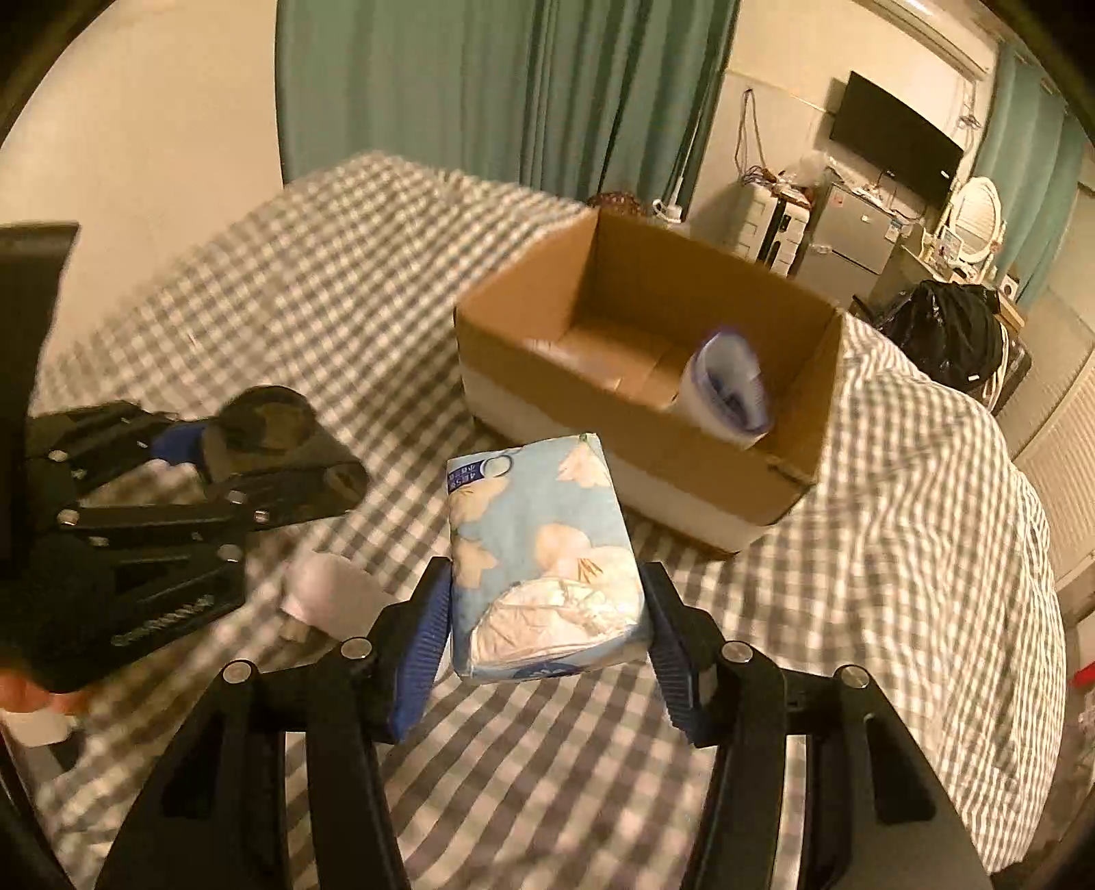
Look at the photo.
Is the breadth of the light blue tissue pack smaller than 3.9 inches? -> Yes.
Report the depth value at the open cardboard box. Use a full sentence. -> Relative to the camera, the open cardboard box sits at a depth of 8.1 inches.
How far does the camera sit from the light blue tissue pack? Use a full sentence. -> The distance between the camera and the light blue tissue pack comes out to 4.1 inches.
